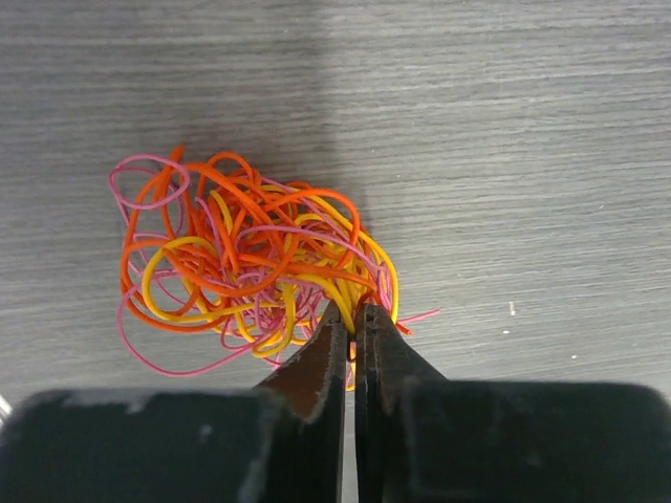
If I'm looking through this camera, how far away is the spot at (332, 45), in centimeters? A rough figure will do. roughly 13 cm
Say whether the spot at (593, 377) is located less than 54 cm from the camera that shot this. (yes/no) yes
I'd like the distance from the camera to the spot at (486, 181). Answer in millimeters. roughly 167 mm
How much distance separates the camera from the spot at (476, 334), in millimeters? roughly 227 mm
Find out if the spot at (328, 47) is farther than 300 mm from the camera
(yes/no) no
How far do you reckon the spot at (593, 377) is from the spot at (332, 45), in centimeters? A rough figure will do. roughly 25 cm
